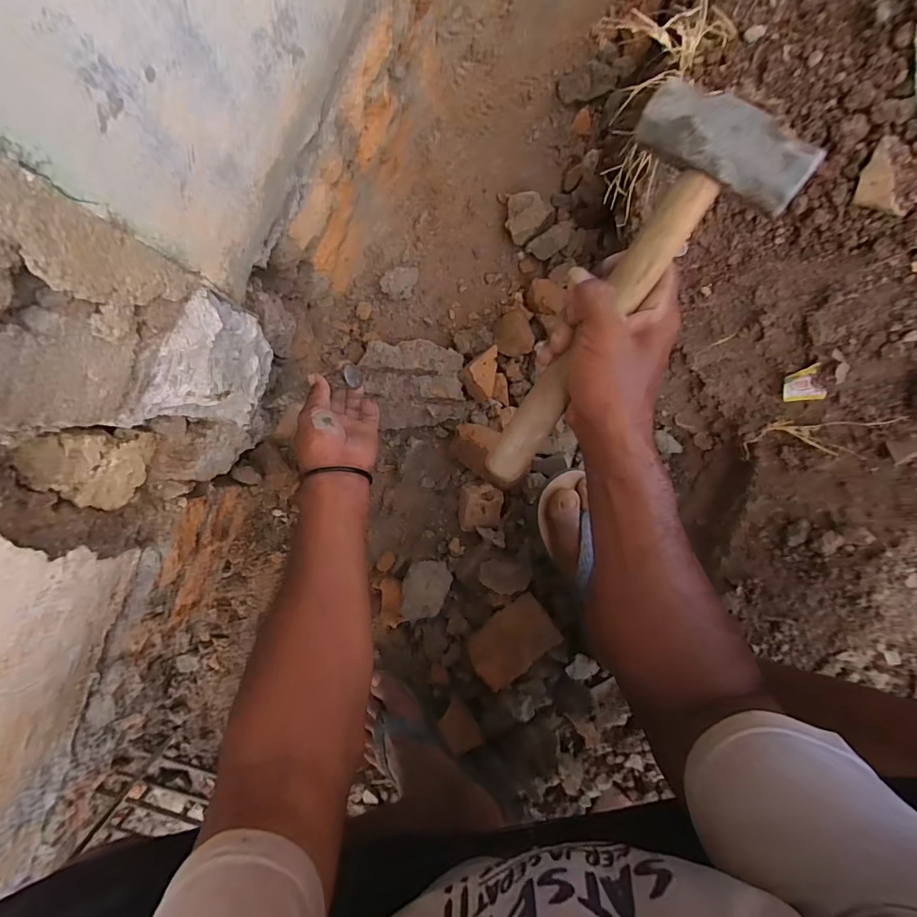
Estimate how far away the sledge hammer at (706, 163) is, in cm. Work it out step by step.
Edge pixels: (807, 143), (486, 469)
Physical size across the line of sight: about 32.0 cm
Apparent size = sqrt((807 - 486)^2 + (469 - 143)^2) = 458 px
Focal length: about 470 px
Distance from the camera = focal length * physical size / apparent size = 470 * 32.0 / 458 = 32.8 cm
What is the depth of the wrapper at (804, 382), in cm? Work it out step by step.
Edge pixels: (781, 391), (827, 391)
Physical size across the line of sight: about 4.4 cm
Apparent size = 827 - 781 = 46 px
Distance from the camera = focal length * physical size / apparent size = 470 * 4.4 / 46 = 45.0 cm
